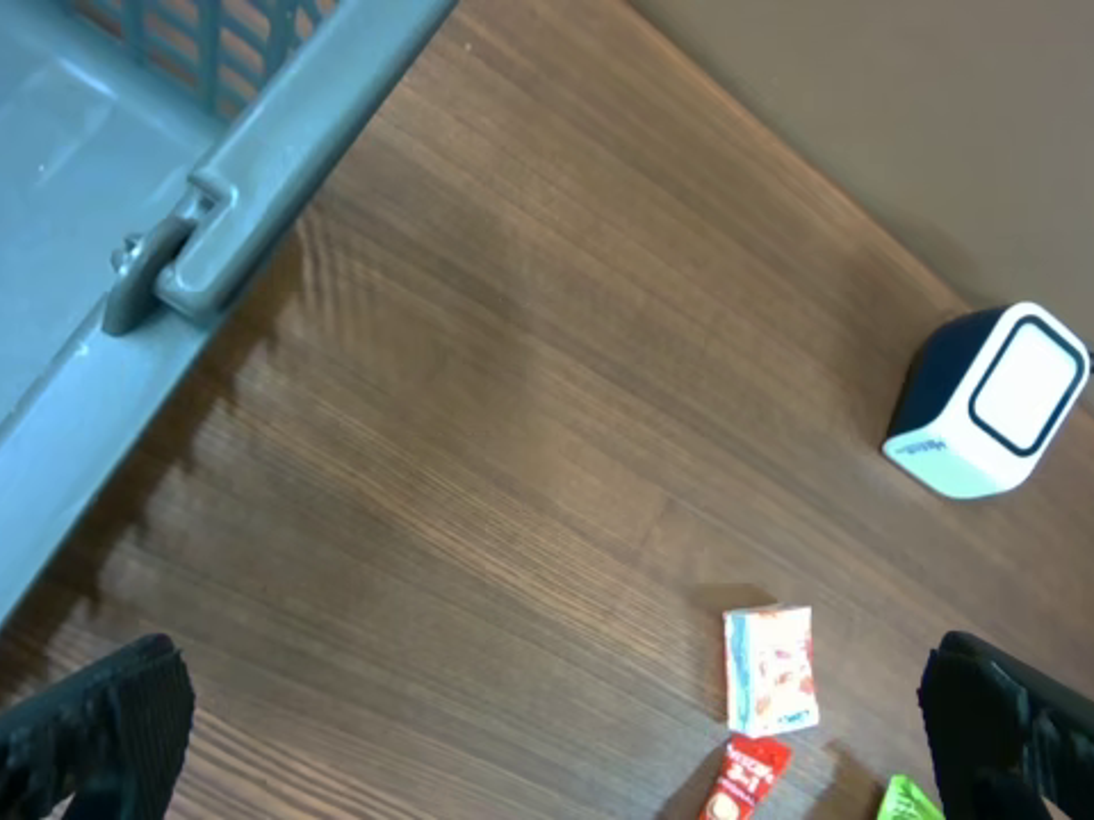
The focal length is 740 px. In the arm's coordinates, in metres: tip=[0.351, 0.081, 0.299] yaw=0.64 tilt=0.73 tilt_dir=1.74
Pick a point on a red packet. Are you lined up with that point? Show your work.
Red packet: at (757, 755)
Spot straight below the gripper: (328, 573)
Offset right in the picture ≈ 0.257 m
Offset up in the picture ≈ -0.110 m
Picture right, in the arm's axes = (cos(yaw), sin(yaw)) = (cos(0.64), sin(0.64)) = (0.802, 0.597)
Picture up, in the arm's axes = (-sin(yaw), cos(yaw)) = (-0.597, 0.802)
Move = offset right * picture right + offset up * picture up = 0.257 * (0.802, 0.597) + (-0.110) * (-0.597, 0.802) = (0.272, 0.065) m
New position = tip + move = (0.351, 0.081) + (0.272, 0.065) = (0.623, 0.146) m
Length of the move = sqrt(0.272^2 + 0.065^2) = 0.280 m
Lined up (within 0.02 m)? 0.280 >= 0.02, so no
